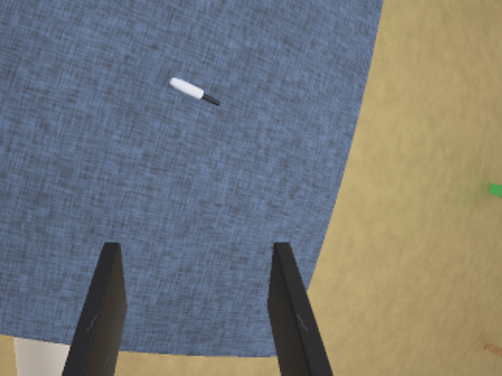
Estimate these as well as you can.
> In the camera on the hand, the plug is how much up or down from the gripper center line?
up 0.3 centimeters
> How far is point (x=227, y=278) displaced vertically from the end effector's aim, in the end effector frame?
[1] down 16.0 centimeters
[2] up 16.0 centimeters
[1] down 16.0 centimeters
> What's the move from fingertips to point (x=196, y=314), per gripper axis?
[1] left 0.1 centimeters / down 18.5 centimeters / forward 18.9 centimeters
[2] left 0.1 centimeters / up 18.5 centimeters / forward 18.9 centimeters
[1] left 0.1 centimeters / down 18.5 centimeters / forward 18.9 centimeters
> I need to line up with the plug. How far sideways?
left 0.4 centimeters
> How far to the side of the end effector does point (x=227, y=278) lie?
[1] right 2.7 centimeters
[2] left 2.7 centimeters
[1] right 2.7 centimeters
